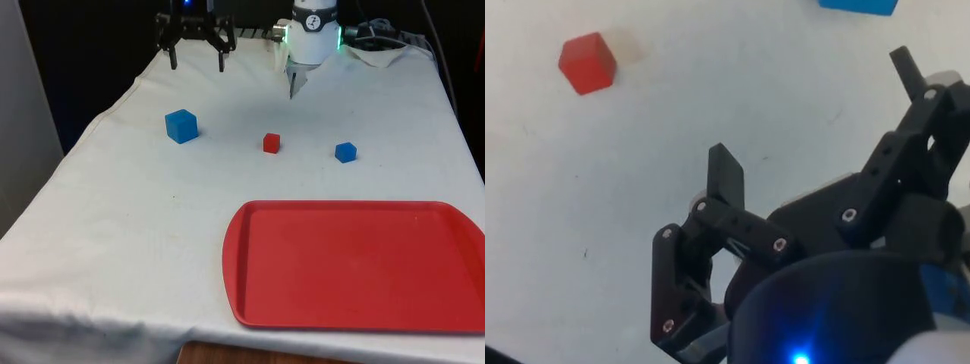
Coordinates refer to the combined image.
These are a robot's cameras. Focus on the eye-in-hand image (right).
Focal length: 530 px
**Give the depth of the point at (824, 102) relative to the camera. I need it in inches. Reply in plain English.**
The estimated depth of the point at (824, 102) from the camera is 17.5 in.

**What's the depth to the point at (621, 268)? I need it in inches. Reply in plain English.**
The point at (621, 268) sits 23.3 in from the camera.

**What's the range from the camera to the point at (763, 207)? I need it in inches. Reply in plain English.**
Along the camera's viewing axis, the point at (763, 207) is 21.0 in out.

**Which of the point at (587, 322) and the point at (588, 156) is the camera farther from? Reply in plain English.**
As for the point at (587, 322) and the point at (588, 156), the farther away is the point at (587, 322).

